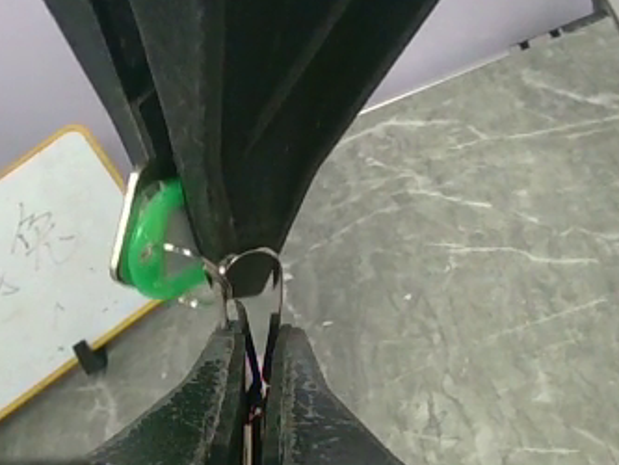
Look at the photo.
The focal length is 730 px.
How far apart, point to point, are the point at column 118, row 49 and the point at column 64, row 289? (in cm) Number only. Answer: 59.3
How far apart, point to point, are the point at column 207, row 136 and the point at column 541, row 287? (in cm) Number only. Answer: 42.3
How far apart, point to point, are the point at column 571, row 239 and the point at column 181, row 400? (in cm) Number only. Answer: 45.6
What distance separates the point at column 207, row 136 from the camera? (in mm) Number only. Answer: 111
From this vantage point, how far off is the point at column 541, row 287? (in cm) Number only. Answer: 49.4
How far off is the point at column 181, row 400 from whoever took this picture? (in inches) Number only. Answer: 3.9
